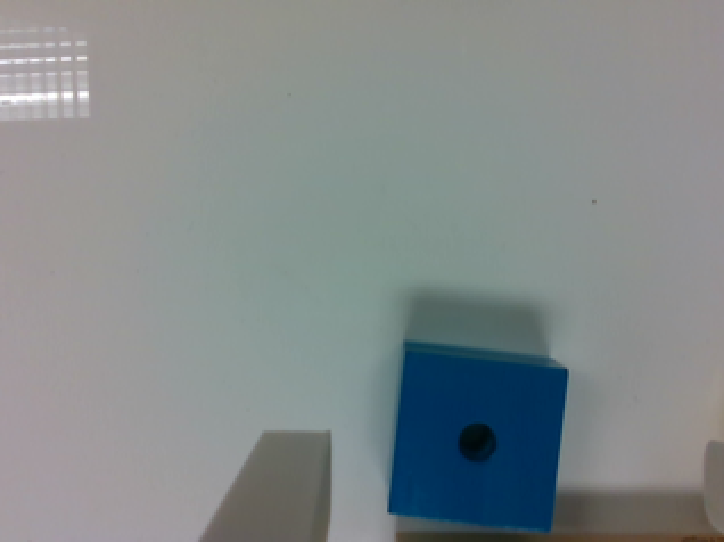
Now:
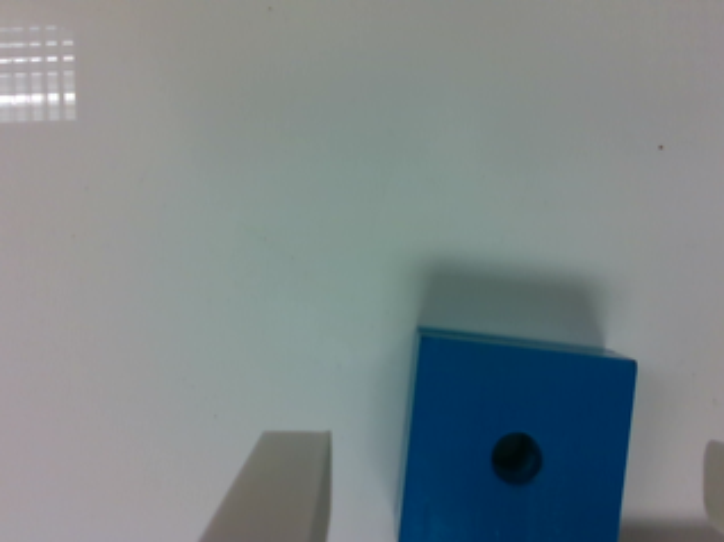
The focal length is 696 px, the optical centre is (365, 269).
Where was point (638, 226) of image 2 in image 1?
[576, 262]
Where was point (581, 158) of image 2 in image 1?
[531, 208]
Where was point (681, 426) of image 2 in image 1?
[610, 418]
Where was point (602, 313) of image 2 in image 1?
[547, 329]
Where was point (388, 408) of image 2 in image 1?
[380, 404]
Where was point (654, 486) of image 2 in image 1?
[589, 465]
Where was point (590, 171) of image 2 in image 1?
[538, 219]
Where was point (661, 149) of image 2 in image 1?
[594, 201]
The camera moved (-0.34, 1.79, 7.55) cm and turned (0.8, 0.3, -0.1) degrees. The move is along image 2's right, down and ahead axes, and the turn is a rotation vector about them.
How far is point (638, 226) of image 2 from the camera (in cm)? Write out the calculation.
Match in image 1: (576, 262)
Lens distortion: small
Without the rotation = (576, 262) rotated by (-0.8, -0.3, 0.1) degrees = (572, 272)
Shift in x = 572 − 638 = -66 px
Pixels from centre = 572 − 365 = 207 px
Depth = (focal length × move right − pixels from centre × move ahead) / shift = (696 × (-0.34) − 207 × 7.55) / (-66) = (-236.64 − 1562.85) / (-66) = -1799.49 / (-66) = 27.3 cm
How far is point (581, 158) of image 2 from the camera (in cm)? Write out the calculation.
Match in image 1: (531, 208)
Lens distortion: small
Without the rotation = (531, 208) rotated by (-0.8, -0.3, 0.1) degrees = (527, 218)
Shift in y = 218 − 158 = 60 px
Pixels from centre = 218 − 269 = -51 px
Depth = (focal length × move down − pixels from centre × move ahead) / shift = (696 × 1.79 − (-51) × 7.55) / 60 = (1245.84 − (-385.05)) / 60 = 1630.89 / 60 = 27.2 cm
